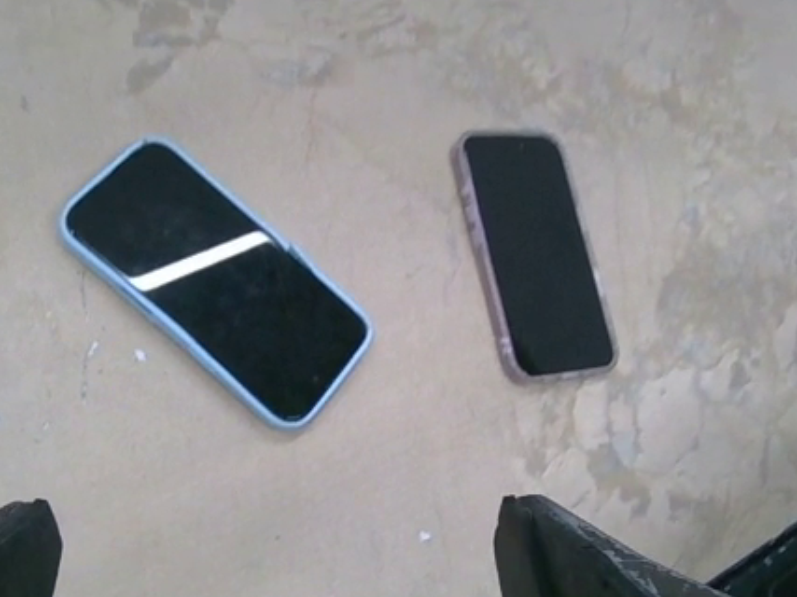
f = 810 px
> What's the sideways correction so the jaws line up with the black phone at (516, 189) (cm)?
12.1 cm right
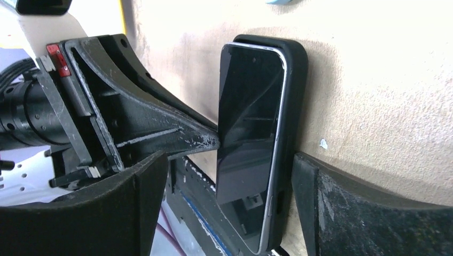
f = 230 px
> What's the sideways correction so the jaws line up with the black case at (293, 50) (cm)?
3.4 cm right
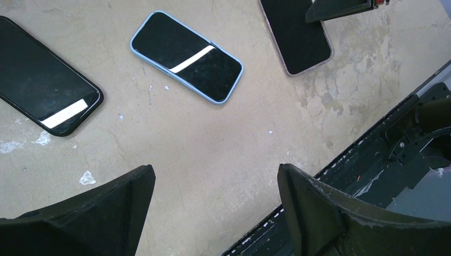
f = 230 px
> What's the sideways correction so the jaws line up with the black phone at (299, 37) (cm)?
12.3 cm right
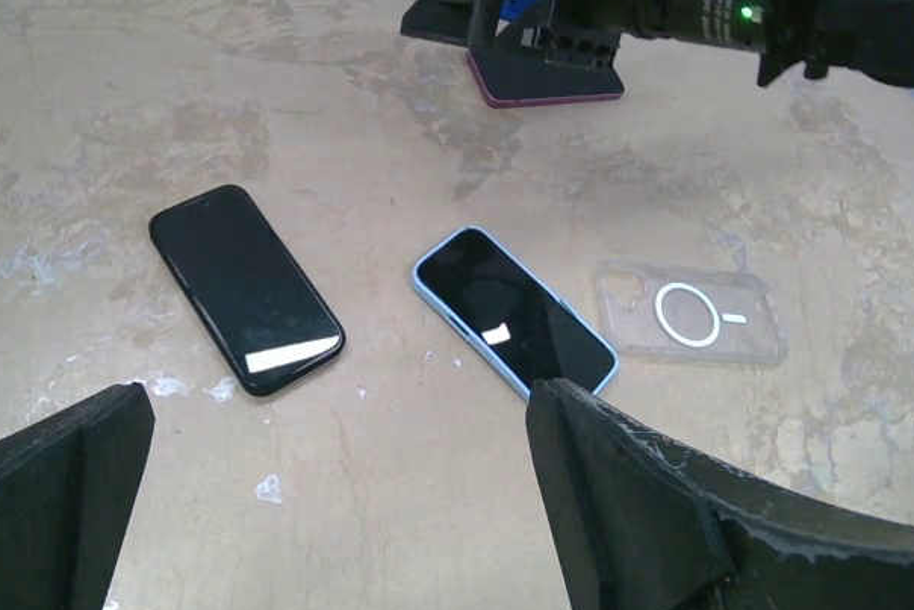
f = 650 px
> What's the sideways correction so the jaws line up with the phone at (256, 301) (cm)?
7.1 cm left
